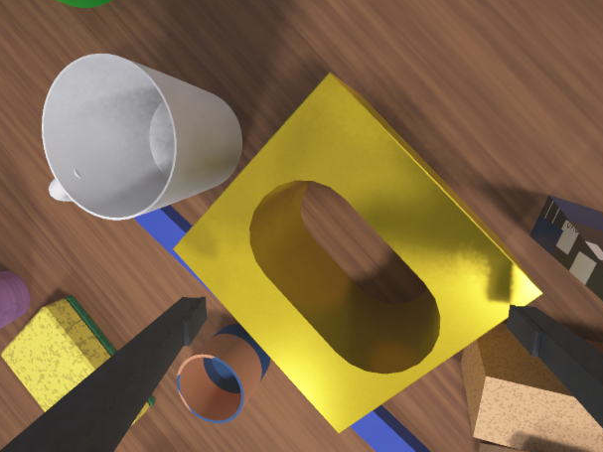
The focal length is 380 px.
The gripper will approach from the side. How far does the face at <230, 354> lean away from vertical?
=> 0°
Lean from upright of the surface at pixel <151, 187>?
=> 5°
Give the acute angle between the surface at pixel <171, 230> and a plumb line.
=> 90°
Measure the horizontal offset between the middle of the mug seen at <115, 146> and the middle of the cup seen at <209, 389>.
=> 0.149 m
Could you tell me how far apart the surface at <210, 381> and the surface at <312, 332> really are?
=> 0.131 m
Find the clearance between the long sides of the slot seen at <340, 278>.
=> 0.050 m
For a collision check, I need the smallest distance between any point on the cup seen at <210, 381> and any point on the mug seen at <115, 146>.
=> 0.091 m
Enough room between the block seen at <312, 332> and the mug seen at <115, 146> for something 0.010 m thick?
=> yes
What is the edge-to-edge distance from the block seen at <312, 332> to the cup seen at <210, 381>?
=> 0.049 m
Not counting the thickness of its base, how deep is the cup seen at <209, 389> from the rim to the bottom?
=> 0.035 m
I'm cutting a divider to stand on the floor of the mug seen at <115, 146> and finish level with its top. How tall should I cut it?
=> 0.069 m
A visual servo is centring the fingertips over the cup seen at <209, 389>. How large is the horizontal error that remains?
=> 0.131 m
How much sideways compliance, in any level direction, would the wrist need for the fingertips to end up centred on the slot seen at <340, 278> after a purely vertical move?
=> 0.011 m
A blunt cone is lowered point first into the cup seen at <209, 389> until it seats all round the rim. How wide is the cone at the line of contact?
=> 0.042 m
